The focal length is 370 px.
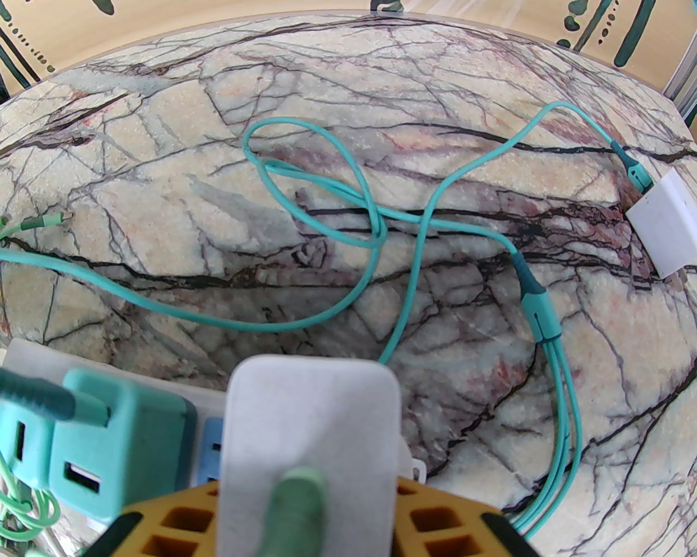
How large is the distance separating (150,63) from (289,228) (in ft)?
0.689

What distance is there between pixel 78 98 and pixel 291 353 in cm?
29.0

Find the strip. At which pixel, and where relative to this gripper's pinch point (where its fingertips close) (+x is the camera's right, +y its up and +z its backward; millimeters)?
(22, 353), offset (-141, 15, -37)

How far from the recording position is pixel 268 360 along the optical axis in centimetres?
6.4

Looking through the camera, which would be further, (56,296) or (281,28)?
(281,28)

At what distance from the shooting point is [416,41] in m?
0.218

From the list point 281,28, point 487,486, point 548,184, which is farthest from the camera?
point 281,28

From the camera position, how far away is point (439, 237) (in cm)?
16.5

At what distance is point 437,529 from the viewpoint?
0.066 m

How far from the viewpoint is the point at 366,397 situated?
2.43 inches

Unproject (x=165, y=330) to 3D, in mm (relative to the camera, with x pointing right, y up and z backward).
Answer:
(-70, -23, -162)

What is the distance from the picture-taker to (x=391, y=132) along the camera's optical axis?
18.8 centimetres

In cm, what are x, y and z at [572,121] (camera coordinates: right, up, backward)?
(18.3, 11.4, -18.6)

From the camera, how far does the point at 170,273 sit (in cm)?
17.1

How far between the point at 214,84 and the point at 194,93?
0.62 inches

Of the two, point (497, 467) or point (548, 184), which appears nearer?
point (497, 467)

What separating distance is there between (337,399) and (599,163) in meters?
0.240

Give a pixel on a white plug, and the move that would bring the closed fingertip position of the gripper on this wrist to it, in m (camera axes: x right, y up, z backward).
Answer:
[311, 413], offset (-0.003, 0.026, 0.030)

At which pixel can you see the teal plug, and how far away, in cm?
(108, 446), 6.8 cm

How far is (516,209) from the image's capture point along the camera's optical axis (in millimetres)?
167
